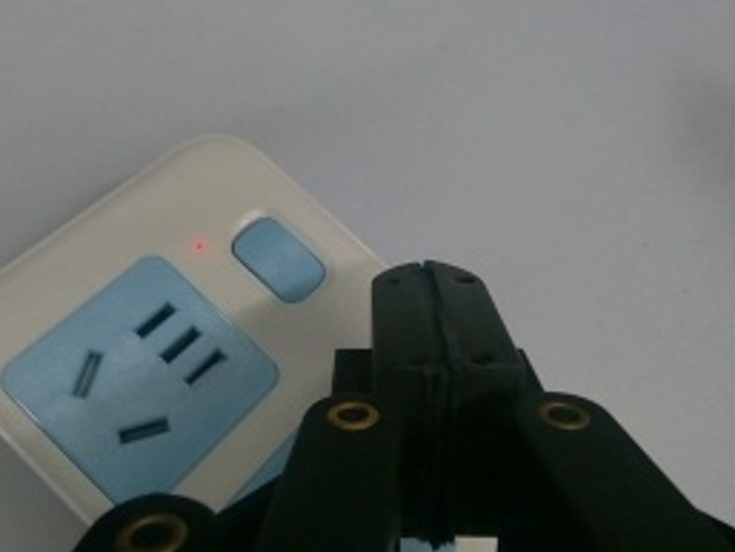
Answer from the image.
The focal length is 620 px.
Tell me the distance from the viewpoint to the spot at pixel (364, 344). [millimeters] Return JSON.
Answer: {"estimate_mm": 117}
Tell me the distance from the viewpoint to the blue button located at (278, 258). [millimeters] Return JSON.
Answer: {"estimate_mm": 120}
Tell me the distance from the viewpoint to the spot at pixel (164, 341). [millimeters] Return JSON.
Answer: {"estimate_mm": 109}
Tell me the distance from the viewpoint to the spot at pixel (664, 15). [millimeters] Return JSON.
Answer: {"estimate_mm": 230}
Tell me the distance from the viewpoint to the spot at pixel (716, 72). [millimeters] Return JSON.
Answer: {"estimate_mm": 223}
